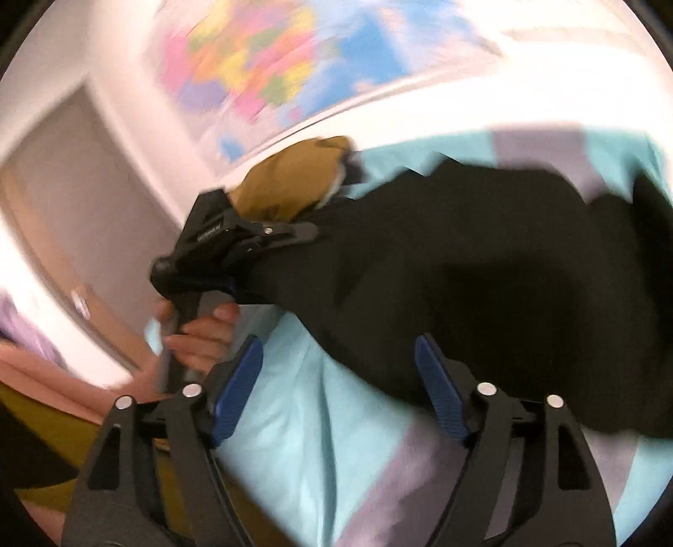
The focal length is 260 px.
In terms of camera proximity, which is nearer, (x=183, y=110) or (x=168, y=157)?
(x=183, y=110)

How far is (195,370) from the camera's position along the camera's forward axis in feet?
0.606

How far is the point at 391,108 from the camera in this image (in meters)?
0.376

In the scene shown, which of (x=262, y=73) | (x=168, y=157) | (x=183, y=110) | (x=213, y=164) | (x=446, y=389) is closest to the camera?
(x=446, y=389)

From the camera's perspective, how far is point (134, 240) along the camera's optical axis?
115.3 centimetres

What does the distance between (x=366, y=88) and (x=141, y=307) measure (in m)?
1.541

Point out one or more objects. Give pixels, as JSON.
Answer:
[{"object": "grey band", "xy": [404, 476]}, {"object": "black garment", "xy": [484, 274]}]

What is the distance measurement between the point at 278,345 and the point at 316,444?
4.97 inches

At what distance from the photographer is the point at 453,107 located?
0.317 metres

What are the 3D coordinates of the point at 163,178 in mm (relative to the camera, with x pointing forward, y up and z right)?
(1155, 539, -1002)

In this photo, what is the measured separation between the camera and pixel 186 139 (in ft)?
2.460

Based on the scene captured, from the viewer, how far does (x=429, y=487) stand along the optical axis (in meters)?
0.100

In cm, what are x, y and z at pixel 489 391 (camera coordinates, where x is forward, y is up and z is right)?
(6.7, -3.9, 4.9)

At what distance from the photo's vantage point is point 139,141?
970 mm

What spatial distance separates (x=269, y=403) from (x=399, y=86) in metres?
0.473

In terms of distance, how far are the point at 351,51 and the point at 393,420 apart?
50.0 cm

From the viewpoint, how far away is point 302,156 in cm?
40.2

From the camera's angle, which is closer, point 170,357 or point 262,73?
point 170,357
